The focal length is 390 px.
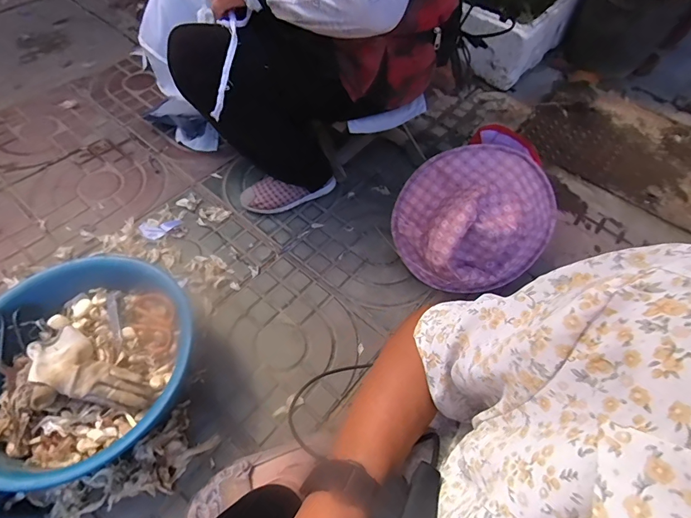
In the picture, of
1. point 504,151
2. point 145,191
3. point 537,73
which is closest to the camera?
point 504,151

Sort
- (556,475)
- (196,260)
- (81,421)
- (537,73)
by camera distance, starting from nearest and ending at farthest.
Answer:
(556,475) < (81,421) < (196,260) < (537,73)

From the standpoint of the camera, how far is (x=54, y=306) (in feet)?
2.183

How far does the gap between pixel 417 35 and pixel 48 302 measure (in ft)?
2.590

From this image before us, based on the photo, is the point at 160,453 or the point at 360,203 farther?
the point at 360,203

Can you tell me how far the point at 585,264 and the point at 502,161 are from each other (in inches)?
19.00

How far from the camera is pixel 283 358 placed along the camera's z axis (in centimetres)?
70.5

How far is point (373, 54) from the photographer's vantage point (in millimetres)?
665

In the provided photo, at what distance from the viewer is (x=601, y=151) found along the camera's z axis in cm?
98.5

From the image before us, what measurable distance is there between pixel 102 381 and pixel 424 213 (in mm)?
580

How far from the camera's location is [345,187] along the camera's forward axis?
36.90 inches

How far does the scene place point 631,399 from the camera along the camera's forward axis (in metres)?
0.161

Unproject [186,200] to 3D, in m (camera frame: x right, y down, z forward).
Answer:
(-0.370, -0.136, 0.897)

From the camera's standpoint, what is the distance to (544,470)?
180 millimetres

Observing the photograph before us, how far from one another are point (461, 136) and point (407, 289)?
480 mm

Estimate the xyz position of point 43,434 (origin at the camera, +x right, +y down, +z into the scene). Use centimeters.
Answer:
(-43.4, 25.3, 55.4)

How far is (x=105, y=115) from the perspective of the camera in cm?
105.7

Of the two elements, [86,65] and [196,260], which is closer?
[196,260]

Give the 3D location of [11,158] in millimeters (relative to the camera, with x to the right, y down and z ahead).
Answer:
(-822, -248, 948)

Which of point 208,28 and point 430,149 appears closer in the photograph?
point 208,28

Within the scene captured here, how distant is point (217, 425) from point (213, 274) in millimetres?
293

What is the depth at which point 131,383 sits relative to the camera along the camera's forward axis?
56.2 cm

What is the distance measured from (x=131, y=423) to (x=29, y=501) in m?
0.173
